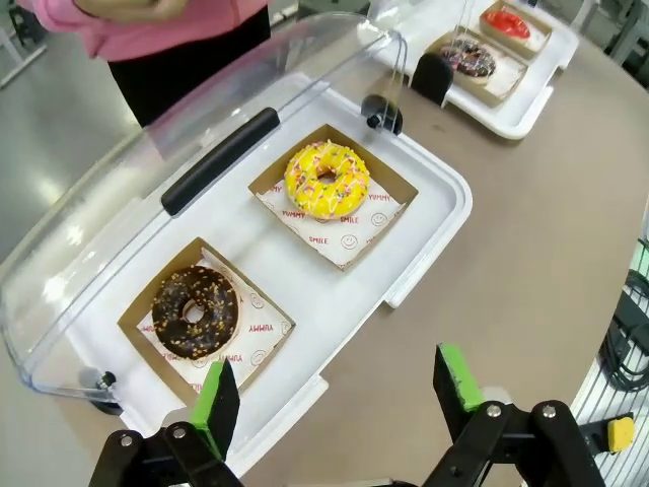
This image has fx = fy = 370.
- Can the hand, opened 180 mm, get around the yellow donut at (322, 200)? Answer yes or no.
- Yes.
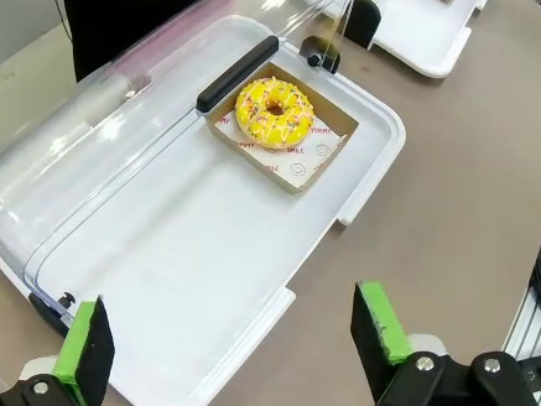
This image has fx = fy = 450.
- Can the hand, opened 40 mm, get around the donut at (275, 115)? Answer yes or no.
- No.
